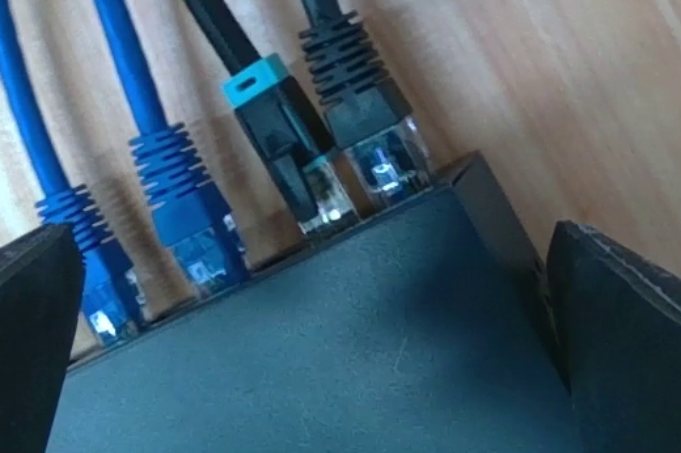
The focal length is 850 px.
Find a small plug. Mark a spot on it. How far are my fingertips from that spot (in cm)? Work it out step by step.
Where the fingertips would meet: at (308, 245), depth ~ 14.9 cm
Small plug: at (286, 128), depth ~ 15.0 cm
Ahead = object depth - fingertip depth = 15.0 - 14.9 = 0.1 cm
Right of the fingertips ~ -0.4 cm
Down from the fingertips ~ -2.0 cm
Distance = sqrt(ahead**2 + right**2 + down**2) = sqrt(0.1**2 + (-0.4)**2 + (-2.0)**2) = 2.0 cm
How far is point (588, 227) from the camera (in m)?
0.154
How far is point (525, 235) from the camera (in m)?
0.157
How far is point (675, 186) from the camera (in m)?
0.147
